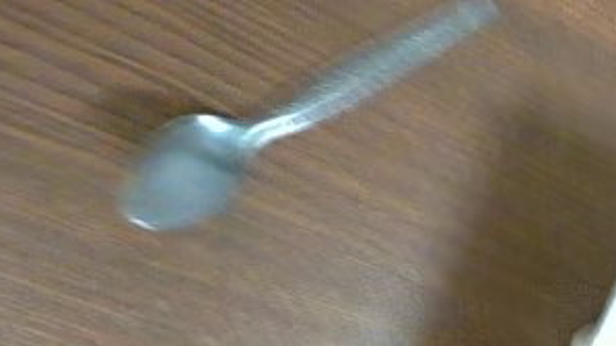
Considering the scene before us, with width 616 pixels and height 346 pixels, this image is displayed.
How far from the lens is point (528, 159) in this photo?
22.9 cm

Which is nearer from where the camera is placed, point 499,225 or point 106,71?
point 106,71

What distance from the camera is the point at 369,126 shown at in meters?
0.222

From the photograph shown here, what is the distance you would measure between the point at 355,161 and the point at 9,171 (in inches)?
4.24

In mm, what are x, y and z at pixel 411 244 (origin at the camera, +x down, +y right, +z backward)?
(25, 36, -230)

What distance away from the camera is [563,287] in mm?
239

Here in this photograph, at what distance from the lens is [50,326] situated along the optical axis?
0.222 metres

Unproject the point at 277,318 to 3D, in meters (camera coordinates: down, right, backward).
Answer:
(0.050, -0.010, -0.230)

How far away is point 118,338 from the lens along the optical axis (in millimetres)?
225

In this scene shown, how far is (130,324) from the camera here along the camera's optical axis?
0.225 metres

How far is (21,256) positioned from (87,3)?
0.081m

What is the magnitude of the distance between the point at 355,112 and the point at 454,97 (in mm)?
34

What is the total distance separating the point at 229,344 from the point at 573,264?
5.03 inches

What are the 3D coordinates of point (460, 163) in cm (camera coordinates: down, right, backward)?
(-0.3, 5.2, -22.7)

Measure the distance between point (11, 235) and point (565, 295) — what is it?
0.629 ft

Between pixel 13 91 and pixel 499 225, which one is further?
pixel 499 225

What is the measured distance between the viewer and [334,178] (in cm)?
22.4

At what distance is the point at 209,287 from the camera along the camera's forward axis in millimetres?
225

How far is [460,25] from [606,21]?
2.04 inches

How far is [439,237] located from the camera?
0.231 meters

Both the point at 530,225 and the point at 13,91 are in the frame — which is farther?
the point at 530,225
